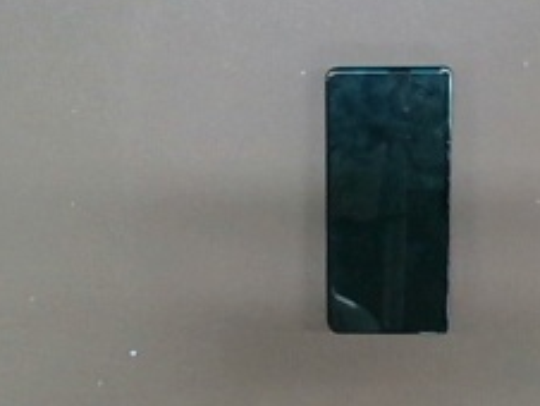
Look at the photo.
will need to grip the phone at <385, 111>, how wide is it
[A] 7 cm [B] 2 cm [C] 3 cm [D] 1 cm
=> A
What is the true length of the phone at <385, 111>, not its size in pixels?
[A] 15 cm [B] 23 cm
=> A
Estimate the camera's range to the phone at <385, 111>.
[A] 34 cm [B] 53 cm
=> B
